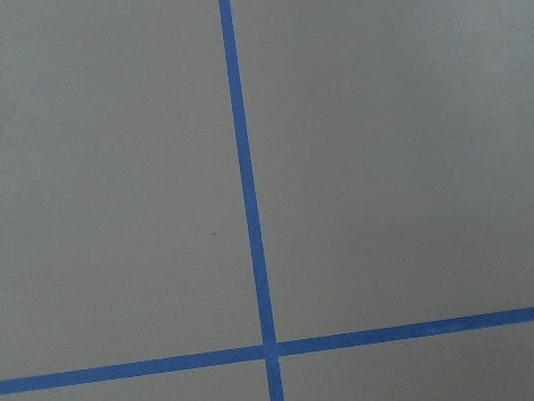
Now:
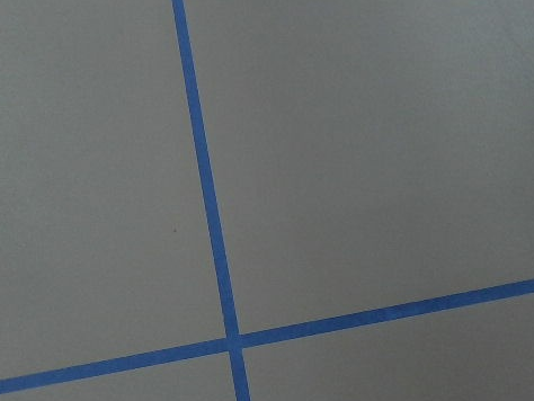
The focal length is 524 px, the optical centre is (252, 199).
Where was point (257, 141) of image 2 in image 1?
[300, 147]
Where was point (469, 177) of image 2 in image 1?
[514, 194]
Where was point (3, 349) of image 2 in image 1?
[39, 345]
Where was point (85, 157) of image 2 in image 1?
[126, 155]
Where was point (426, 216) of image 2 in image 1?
[469, 232]
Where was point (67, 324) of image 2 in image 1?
[103, 323]
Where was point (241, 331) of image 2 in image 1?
[278, 339]
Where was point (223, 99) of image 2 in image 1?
[267, 103]
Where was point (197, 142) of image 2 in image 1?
[240, 145]
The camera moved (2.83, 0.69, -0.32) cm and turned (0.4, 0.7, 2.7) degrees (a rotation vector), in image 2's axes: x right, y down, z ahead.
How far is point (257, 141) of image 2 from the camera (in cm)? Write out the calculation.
Match in image 1: (300, 147)
Lens distortion: small
With the camera's turn undone = (300, 147) rotated by (-0.4, -0.7, -2.7) degrees = (291, 149)
Disparity in x = 291 - 257 = 34 px
Pixels from centre = 291 - 252 = 39 px
Depth = (focal length * move right - pixels from centre * move ahead) / disparity = (524 * 2.83 - 39 * (-0.32)) / 34 = (1482.92 - (-12.48)) / 34 = 1495.4 / 34 = 44.0 cm
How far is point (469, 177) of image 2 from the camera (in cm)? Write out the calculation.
Match in image 1: (514, 194)
Lens distortion: small
With the camera's turn undone = (514, 194) rotated by (-0.4, -0.7, -2.7) degrees = (506, 186)
Disparity in x = 506 - 469 = 37 px
Pixels from centre = 506 - 252 = 254 px
Depth = (focal length * move right - pixels from centre * move ahead) / disparity = (524 * 2.83 - 254 * (-0.32)) / 37 = (1482.92 - (-81.28)) / 37 = 1564.2 / 37 = 42.3 cm
